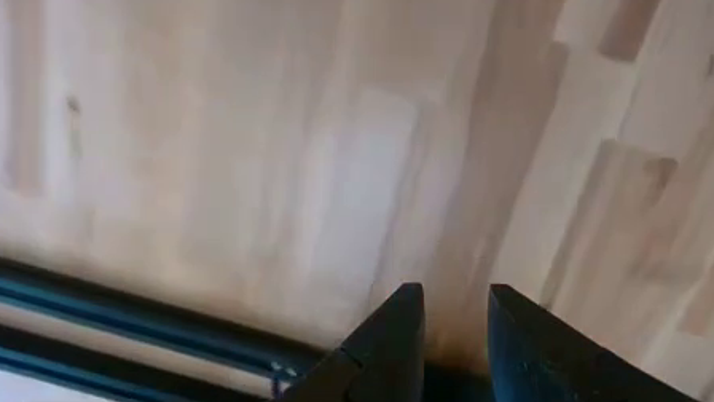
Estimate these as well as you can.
If I drew a straight line from the surface at (517, 11) to the surface at (31, 107), how long would it be? Roughly is fine. 283 millimeters.
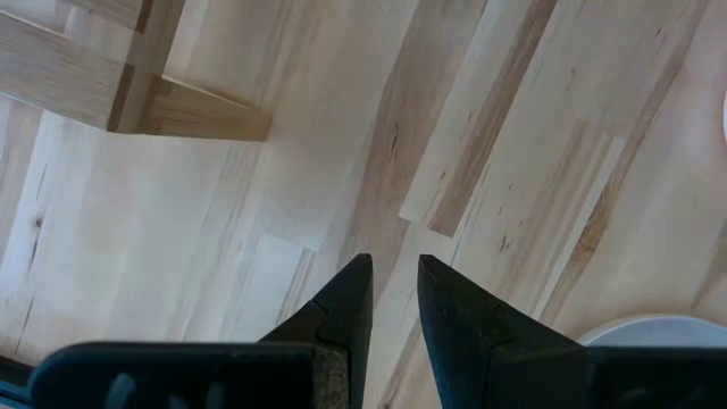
If I drew a straight line from the surface at (373, 224) to the table at (512, 135), how long would it be? Roughly is fine. 120 millimeters.
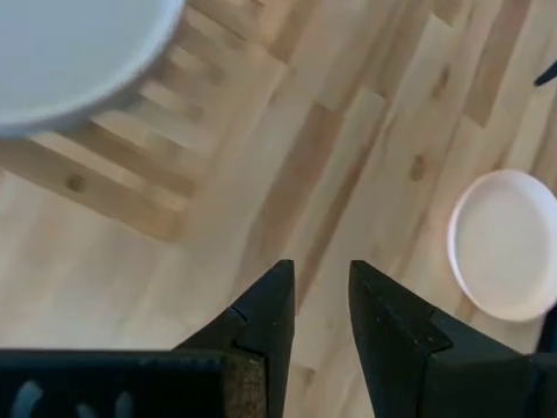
If I drew a straight line from the peach plate at (511, 243) to the grey-beige plate at (35, 58), how long would it be? Roughly is fine. 534 millimeters.
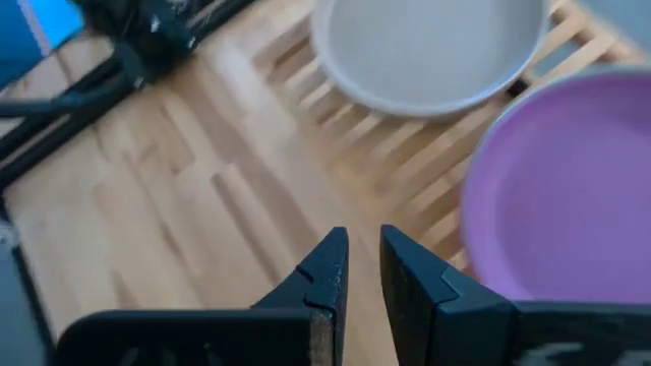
If I drew a straight line from the surface at (488, 225) to the grey-beige plate at (428, 51), how long would it be? Roughly is fine. 155 millimeters.
